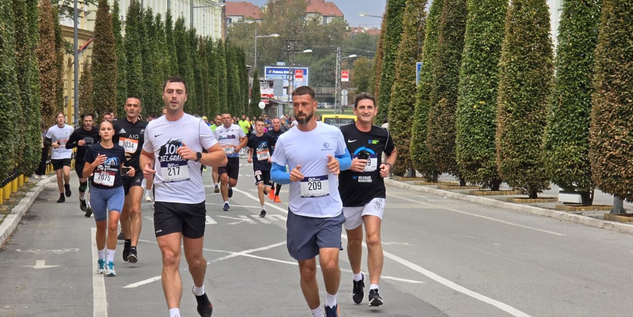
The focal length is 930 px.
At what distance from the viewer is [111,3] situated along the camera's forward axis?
223 feet

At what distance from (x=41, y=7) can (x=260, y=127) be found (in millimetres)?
16551

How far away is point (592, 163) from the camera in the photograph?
1806 centimetres

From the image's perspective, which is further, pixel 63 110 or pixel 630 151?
pixel 63 110

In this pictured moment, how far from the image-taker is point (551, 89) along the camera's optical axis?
22.5m

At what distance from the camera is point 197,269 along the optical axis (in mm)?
7984

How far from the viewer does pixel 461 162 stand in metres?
25.4

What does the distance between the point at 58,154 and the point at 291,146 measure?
15397 mm

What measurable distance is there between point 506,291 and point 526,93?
1358cm

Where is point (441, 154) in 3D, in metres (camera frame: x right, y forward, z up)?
(3.76, 28.05, 0.13)

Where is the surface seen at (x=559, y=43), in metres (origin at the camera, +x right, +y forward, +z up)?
(5.08, 19.50, 2.40)

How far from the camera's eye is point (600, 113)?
1766 centimetres

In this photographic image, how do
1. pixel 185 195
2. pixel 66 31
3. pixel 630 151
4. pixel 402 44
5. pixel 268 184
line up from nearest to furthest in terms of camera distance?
1. pixel 185 195
2. pixel 630 151
3. pixel 268 184
4. pixel 402 44
5. pixel 66 31

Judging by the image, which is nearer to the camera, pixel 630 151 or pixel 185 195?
pixel 185 195

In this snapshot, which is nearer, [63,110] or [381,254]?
[381,254]

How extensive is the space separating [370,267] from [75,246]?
606cm

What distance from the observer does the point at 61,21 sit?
54.8 meters

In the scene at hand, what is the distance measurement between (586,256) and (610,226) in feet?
14.5

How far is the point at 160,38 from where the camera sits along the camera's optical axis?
6062cm

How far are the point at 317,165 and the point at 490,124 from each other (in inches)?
709

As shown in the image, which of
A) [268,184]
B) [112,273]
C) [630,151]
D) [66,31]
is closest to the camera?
[112,273]

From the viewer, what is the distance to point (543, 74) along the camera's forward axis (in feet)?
74.2

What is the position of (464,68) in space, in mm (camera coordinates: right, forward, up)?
(4049, 25469, 2454)
